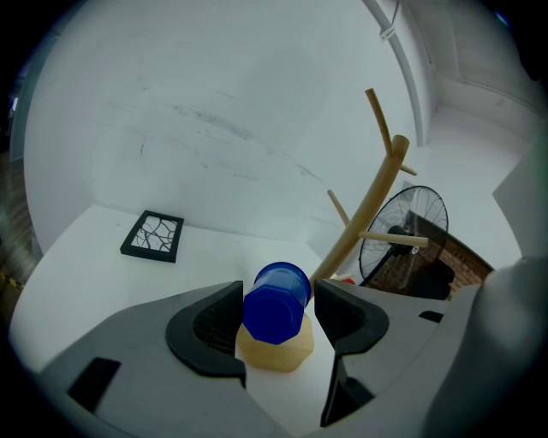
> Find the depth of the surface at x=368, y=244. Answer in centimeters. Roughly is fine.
68 centimeters
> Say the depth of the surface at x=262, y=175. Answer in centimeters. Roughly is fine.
37 centimeters
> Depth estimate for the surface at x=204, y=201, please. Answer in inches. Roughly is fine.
13 inches
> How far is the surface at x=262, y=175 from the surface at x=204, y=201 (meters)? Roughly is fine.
0.18 meters
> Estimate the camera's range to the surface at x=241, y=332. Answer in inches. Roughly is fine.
6 inches
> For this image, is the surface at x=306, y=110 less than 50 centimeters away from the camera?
Yep
